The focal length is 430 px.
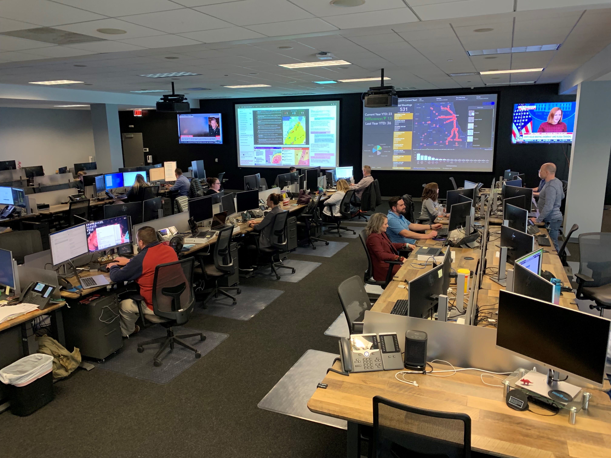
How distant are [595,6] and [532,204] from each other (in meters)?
5.00

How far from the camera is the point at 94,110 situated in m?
12.2

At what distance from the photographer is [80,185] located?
10.4 m

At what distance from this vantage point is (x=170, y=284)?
154 inches

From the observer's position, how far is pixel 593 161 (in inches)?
299

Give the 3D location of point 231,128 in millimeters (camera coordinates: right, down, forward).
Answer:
(-2381, -3229, 13898)

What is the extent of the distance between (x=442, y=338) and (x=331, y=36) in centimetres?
341

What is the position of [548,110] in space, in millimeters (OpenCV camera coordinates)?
(5693, -2782, 10125)

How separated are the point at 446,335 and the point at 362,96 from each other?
10.1 m

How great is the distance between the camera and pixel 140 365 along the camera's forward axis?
396 centimetres

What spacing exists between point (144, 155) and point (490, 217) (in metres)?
12.3

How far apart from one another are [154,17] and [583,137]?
7.33 metres

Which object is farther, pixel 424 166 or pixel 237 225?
pixel 424 166

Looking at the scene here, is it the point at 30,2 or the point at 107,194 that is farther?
the point at 107,194

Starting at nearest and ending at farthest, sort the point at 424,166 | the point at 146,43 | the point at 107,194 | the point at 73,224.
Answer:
the point at 146,43
the point at 73,224
the point at 107,194
the point at 424,166

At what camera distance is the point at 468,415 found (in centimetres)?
211

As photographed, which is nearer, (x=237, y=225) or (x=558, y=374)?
(x=558, y=374)

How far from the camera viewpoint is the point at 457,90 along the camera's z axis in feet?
35.2

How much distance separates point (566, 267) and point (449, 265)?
288 centimetres

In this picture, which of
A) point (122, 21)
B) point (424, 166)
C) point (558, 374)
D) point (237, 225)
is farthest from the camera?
point (424, 166)

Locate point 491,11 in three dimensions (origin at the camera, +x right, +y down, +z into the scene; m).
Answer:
(1.49, -1.73, 3.45)

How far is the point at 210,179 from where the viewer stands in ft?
29.9

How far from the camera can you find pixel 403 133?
11.5m
